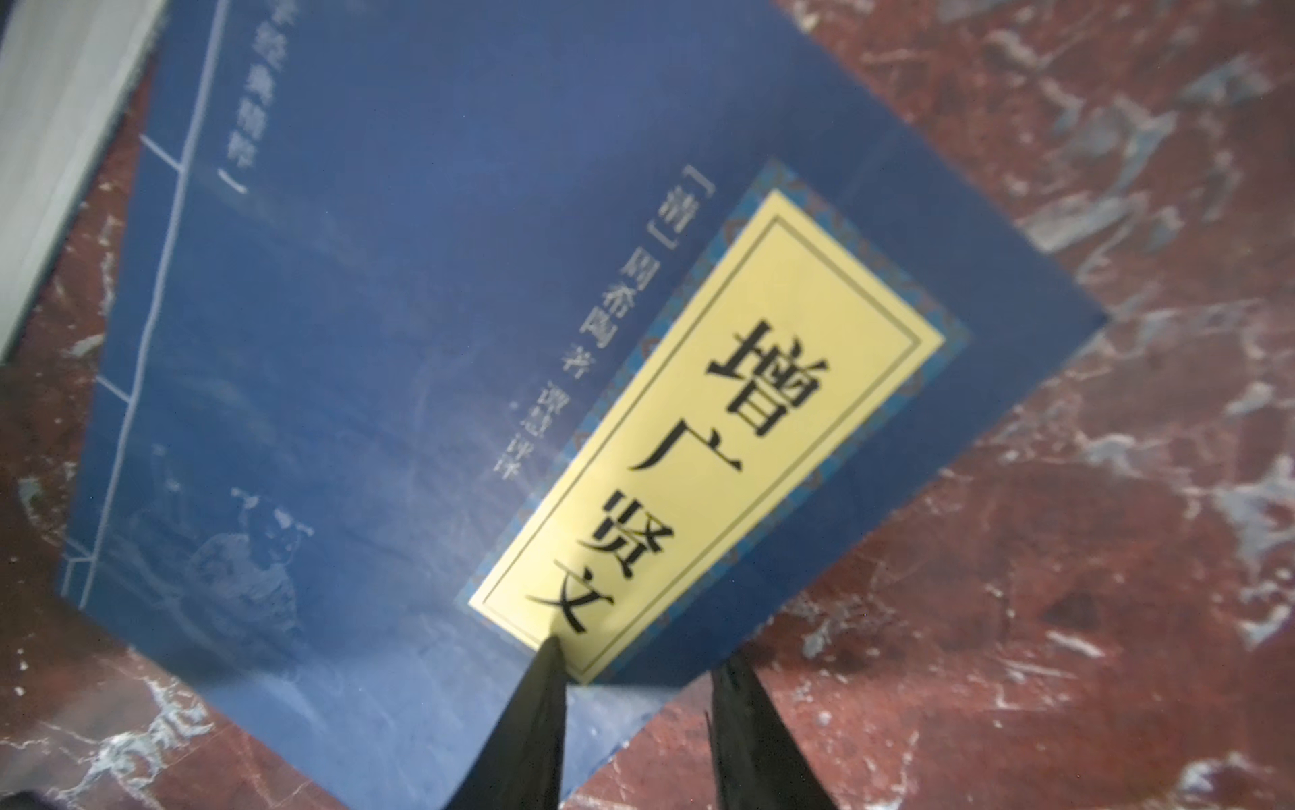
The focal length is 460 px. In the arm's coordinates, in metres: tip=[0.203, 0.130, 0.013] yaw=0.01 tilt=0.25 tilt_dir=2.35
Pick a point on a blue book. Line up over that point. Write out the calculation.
Blue book: pixel (568, 313)
Where the gripper would land: (639, 658)
Offset right in the image ≈ -0.010 m
Offset up in the image ≈ 0.067 m
Image right, in the arm's axes = (cos(yaw), sin(yaw)) = (cos(0.01), sin(0.01)) = (1.000, 0.010)
Image up, in the arm's axes = (-sin(yaw), cos(yaw)) = (-0.010, 1.000)
Move = offset right * image right + offset up * image up = -0.010 * (1.000, 0.010) + 0.067 * (-0.010, 1.000) = (-0.011, 0.067) m
Target = tip + move = (0.203, 0.130) + (-0.011, 0.067) = (0.192, 0.197) m
Distance to move = sqrt((-0.011)^2 + 0.067^2) = 0.068 m
Lined up before the move (within 0.02 m)? 0.068 >= 0.02, so no
